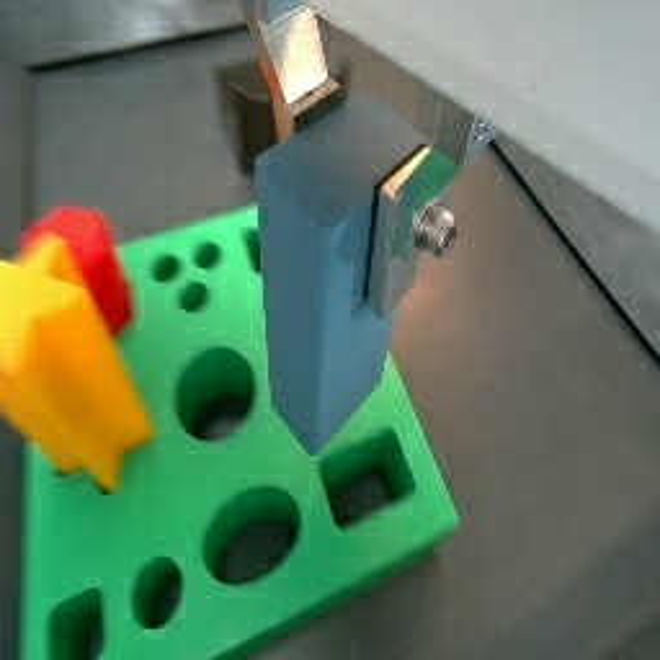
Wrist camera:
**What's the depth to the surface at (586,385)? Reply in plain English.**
From where the picture was taken, the surface at (586,385) is about 33.7 centimetres away.

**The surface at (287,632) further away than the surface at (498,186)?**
No

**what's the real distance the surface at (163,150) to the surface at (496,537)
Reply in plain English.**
The estimated distance from the surface at (496,537) to the surface at (163,150) is 42.5 centimetres.

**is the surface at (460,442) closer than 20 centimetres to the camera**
No

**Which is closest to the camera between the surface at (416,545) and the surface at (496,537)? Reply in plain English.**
Out of the surface at (416,545) and the surface at (496,537), closest to the camera is the surface at (416,545).

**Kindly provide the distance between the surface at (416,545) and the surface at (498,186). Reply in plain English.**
A straight line from the surface at (416,545) to the surface at (498,186) would be 33.5 centimetres long.

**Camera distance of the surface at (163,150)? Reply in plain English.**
The range from the camera to the surface at (163,150) is 44.3 centimetres.

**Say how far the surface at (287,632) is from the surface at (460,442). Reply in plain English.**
Straight-line distance, the surface at (287,632) to the surface at (460,442): 16.1 centimetres.

